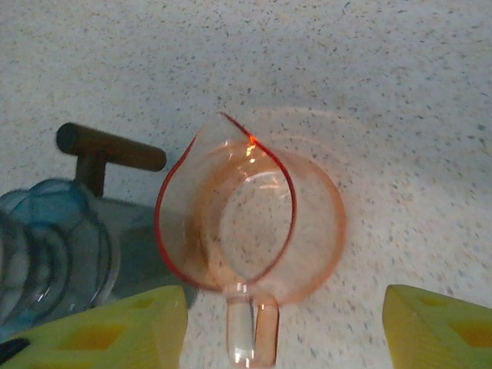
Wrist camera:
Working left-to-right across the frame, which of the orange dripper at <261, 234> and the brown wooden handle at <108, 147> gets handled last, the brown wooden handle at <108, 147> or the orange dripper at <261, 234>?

The orange dripper.

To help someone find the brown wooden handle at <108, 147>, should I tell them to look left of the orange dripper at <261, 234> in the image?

Yes.

